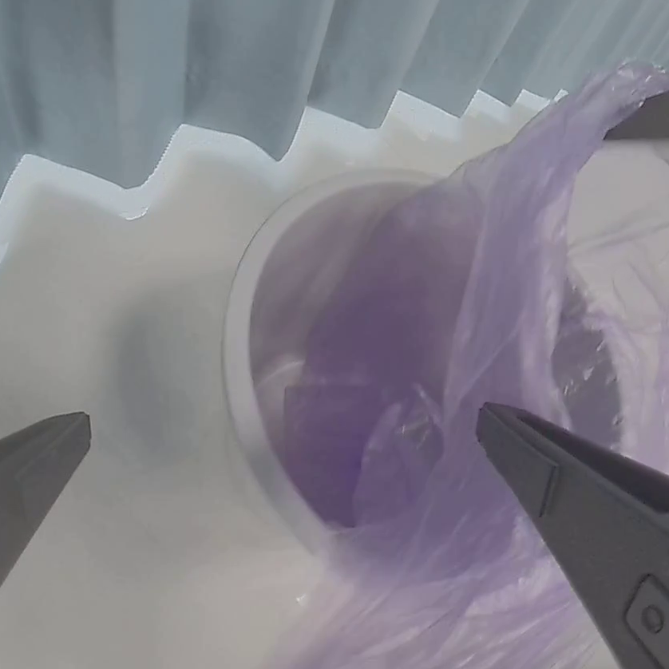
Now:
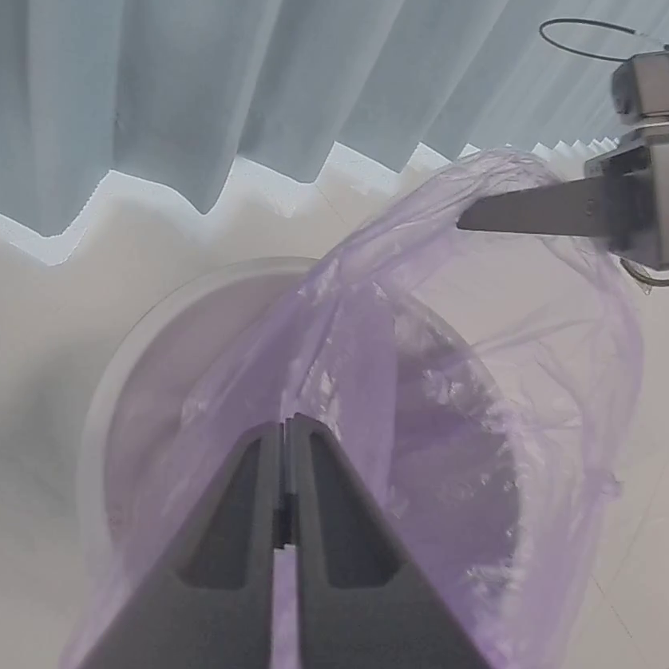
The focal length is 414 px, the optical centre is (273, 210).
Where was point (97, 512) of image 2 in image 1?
[250, 402]
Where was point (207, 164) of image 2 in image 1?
[281, 109]
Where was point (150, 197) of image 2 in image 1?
[223, 148]
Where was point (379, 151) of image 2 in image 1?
[440, 96]
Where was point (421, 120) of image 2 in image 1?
[480, 64]
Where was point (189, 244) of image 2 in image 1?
[263, 192]
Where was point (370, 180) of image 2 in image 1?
[430, 125]
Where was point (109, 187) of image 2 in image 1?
[182, 141]
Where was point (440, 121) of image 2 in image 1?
[497, 65]
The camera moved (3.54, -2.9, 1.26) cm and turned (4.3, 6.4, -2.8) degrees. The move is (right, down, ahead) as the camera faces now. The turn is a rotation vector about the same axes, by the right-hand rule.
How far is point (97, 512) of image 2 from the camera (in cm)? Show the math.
Same point in image 1: (250, 402)
Lens distortion: too large to triangulate
Estimated depth ≈ 12.1 cm
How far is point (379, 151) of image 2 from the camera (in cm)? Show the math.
Same point in image 1: (440, 96)
Lens distortion: too large to triangulate
Estimated depth ≈ 69.6 cm
